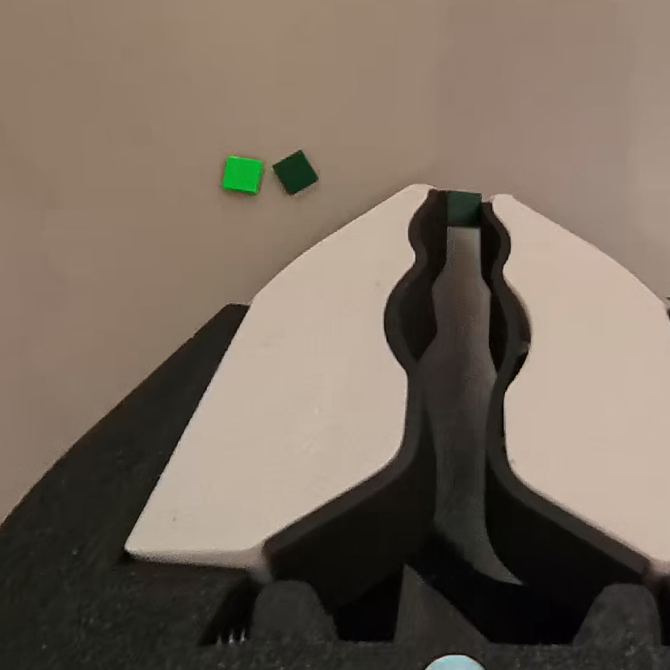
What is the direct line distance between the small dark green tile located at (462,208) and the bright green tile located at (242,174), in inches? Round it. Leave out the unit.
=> 2
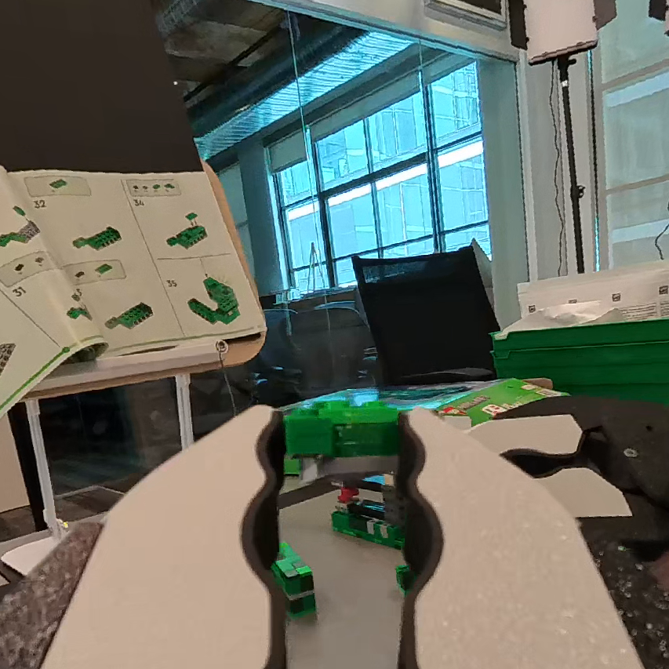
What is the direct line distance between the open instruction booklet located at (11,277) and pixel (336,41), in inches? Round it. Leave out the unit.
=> 193
